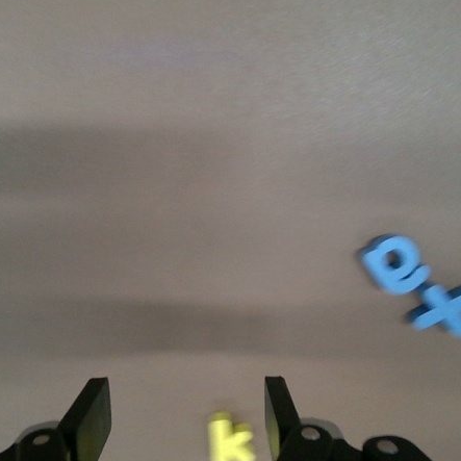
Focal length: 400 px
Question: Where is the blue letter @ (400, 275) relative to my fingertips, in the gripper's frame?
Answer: right: 11.1 centimeters, up: 3.8 centimeters, forward: 5.4 centimeters

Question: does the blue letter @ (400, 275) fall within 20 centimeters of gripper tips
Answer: yes

